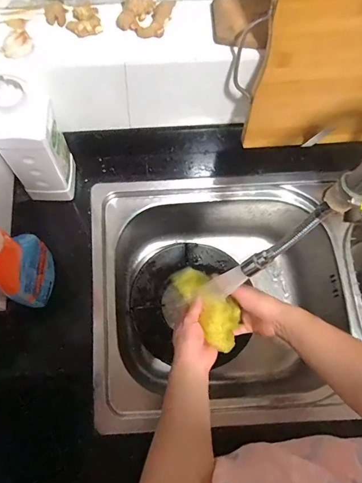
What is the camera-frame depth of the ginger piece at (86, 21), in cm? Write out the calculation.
Edge pixels: (65, 26), (101, 26)
Real size parallel to the image plane ≈ 4.7 cm
Apparent size = 101 - 65 = 36 px
Focal length ≈ 370 px
Distance from the camera = focal length × real size / apparent size = 370 × 4.7 / 36 = 48.3 cm
